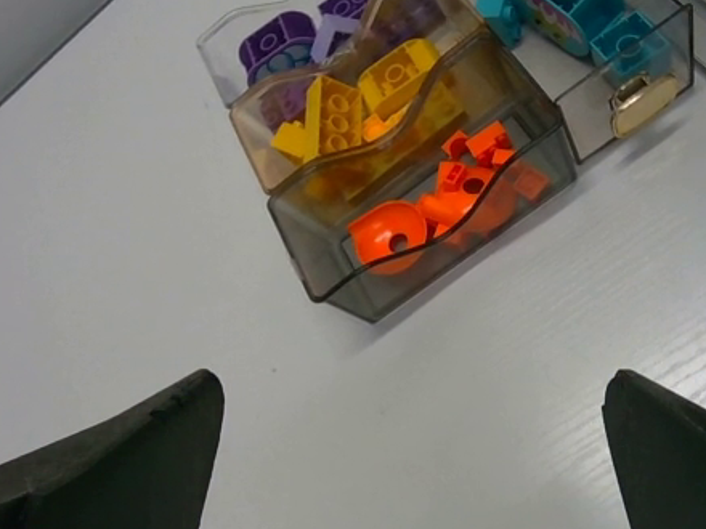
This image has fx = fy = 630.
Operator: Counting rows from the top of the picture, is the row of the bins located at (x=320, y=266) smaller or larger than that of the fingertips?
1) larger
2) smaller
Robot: 2
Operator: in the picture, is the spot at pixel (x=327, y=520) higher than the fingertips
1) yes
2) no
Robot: 2
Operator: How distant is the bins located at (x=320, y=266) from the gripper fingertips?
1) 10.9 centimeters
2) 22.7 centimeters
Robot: 2
